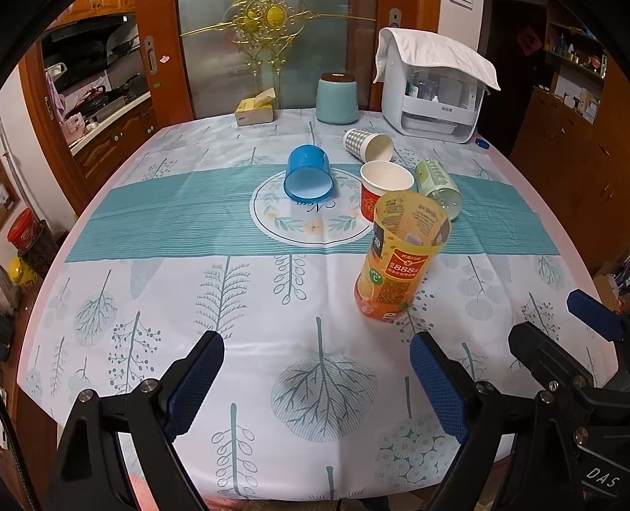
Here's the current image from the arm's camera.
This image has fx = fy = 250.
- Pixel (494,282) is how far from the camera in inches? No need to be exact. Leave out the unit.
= 11
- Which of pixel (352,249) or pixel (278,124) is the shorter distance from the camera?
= pixel (352,249)
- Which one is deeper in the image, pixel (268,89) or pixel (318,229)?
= pixel (268,89)
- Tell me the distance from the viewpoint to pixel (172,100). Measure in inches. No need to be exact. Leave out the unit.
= 25
